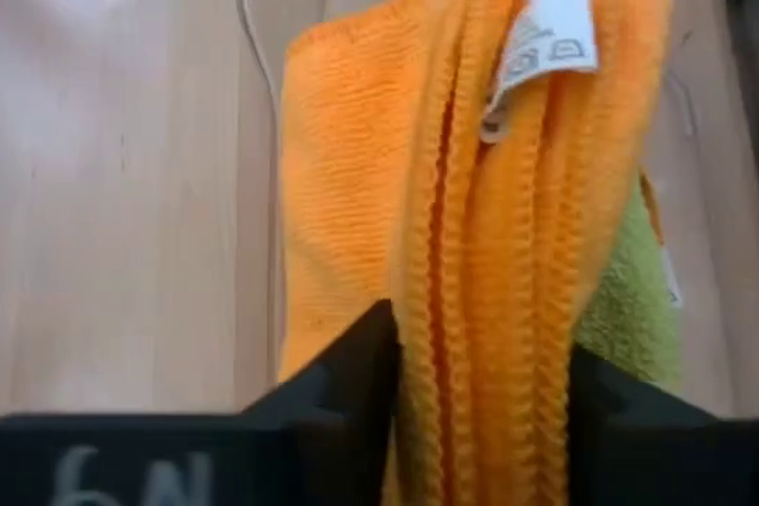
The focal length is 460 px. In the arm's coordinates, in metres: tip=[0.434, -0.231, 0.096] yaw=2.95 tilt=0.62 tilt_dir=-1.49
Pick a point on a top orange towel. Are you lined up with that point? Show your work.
Top orange towel: pixel (482, 211)
Going straight down, the gripper lands at: (437, 331)
Gap right in the image ≈ 0.011 m
Gap up in the image ≈ 0.020 m
Image right, in the arm's axes = (cos(yaw), sin(yaw)) = (cos(2.95), sin(2.95)) = (-0.982, 0.190)
Image up, in the arm's axes = (-sin(yaw), cos(yaw)) = (-0.190, -0.982)
Move = gap right × image right + gap up × image up = 0.011 × (-0.982, 0.190) + 0.020 × (-0.190, -0.982) = (-0.015, -0.018) m
Target = tip + move = (0.434, -0.231) + (-0.015, -0.018) = (0.419, -0.249) m
Length of the move = √((-0.015)² + (-0.018)²) = 0.023 m
Lined up (within 0.02 m)? 0.023 ≥ 0.02, so no
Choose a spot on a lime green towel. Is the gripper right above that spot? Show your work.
Lime green towel: pixel (631, 304)
Going straight down, the gripper lands at: (437, 331)
Gap right in the image ≈ 0.043 m
Gap up in the image ≈ 0.005 m
Image right, in the arm's axes = (cos(yaw), sin(yaw)) = (cos(2.95), sin(2.95)) = (-0.982, 0.190)
Image up, in the arm's axes = (-sin(yaw), cos(yaw)) = (-0.190, -0.982)
Move = gap right × image right + gap up × image up = 0.043 × (-0.982, 0.190) + 0.005 × (-0.190, -0.982) = (-0.043, 0.003) m
Target = tip + move = (0.434, -0.231) + (-0.043, 0.003) = (0.391, -0.228) m
Length of the move = √((-0.043)² + 0.003²) = 0.043 m
Lined up (within 0.02 m)? 0.043 ≥ 0.02, so no
